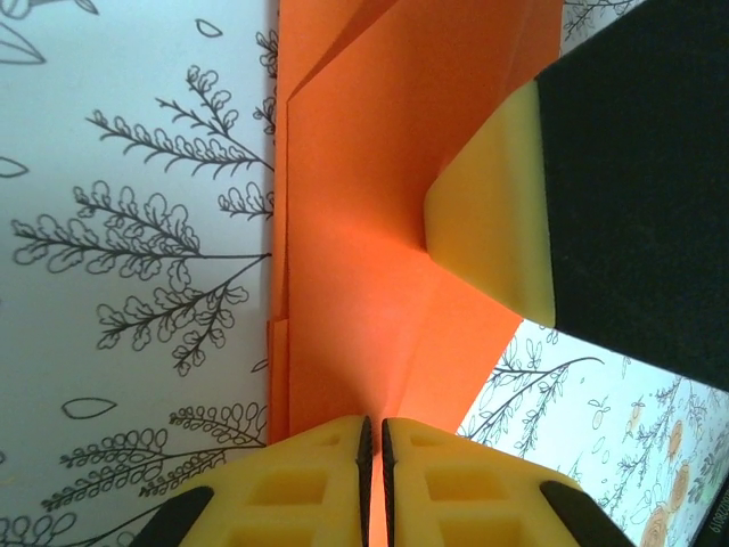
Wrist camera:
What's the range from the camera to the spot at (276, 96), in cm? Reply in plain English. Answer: In camera coordinates, the spot at (276, 96) has a depth of 8.3cm.
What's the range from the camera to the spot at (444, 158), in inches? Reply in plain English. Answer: The range from the camera to the spot at (444, 158) is 4.2in.
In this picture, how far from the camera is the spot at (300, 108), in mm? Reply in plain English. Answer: In this image, the depth of the spot at (300, 108) is roughly 85mm.
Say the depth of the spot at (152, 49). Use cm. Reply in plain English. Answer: The depth of the spot at (152, 49) is 6.9cm.
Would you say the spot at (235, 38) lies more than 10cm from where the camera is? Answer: No.
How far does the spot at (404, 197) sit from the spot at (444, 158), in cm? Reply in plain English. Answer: distance from the spot at (444, 158) to the spot at (404, 197) is roughly 1.6cm
